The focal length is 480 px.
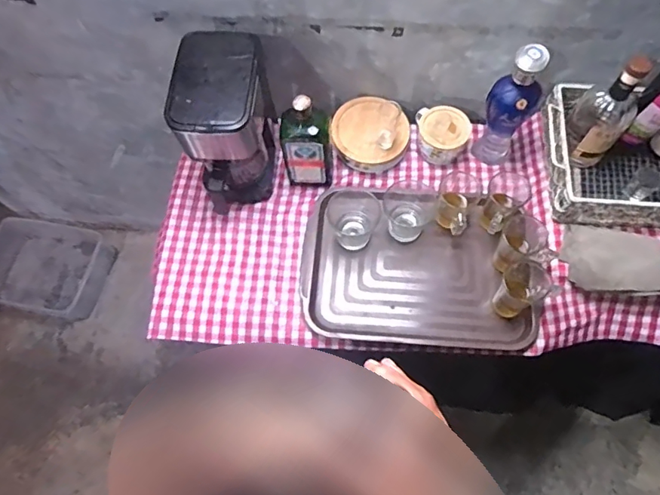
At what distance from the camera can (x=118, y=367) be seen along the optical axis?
4.891ft

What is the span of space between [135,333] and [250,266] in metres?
0.783

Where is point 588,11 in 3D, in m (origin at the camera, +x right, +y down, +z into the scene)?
(0.409, -0.373, 0.751)

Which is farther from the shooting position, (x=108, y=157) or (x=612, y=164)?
(x=108, y=157)

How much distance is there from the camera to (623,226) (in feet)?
2.779

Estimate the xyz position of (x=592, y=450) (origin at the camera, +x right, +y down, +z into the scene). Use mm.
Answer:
(747, 576, 1351)

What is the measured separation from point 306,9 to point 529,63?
1.218ft

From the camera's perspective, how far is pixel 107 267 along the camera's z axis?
1.612m

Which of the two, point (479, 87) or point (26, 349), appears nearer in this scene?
point (479, 87)

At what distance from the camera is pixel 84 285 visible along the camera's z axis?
1.558m

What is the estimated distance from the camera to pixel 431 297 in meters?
0.877

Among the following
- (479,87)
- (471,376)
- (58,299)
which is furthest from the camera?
(58,299)

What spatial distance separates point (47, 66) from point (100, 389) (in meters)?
0.935

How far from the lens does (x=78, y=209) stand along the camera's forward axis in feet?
5.199

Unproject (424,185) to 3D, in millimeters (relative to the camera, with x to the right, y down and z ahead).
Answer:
(188, -124, 954)

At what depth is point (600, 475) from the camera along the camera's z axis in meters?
1.322

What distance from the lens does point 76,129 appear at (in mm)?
1205

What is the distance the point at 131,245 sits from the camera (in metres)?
1.679

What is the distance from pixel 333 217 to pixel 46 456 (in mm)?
1182

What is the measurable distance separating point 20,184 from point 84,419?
2.359 ft

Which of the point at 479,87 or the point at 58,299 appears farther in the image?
the point at 58,299

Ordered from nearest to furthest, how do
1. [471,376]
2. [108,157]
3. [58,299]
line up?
[108,157], [471,376], [58,299]

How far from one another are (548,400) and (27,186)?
5.415ft
